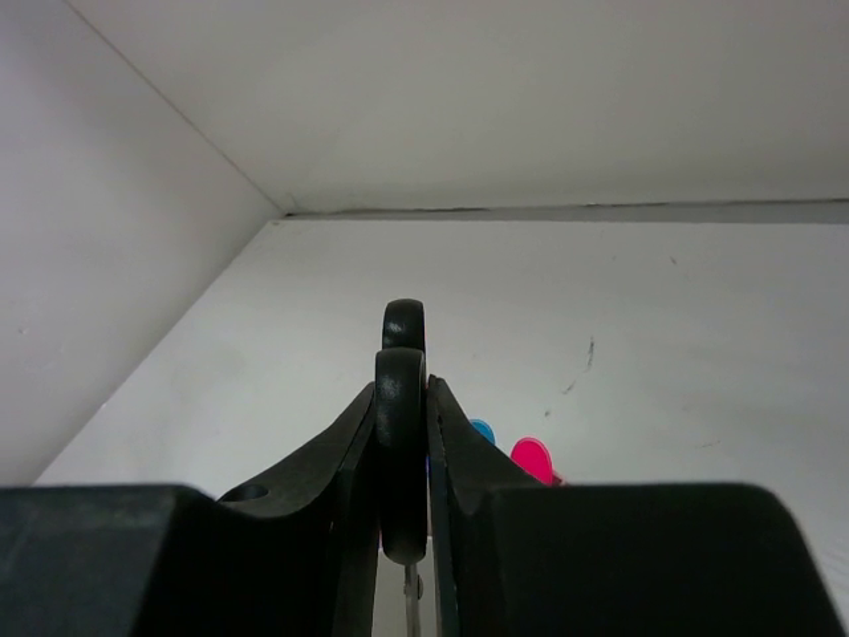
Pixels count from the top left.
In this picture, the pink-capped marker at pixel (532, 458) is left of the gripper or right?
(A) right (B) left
A
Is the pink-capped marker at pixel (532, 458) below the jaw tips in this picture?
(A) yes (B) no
A
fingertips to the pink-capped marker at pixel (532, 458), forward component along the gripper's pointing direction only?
11 millimeters
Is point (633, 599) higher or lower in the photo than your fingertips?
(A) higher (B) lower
B
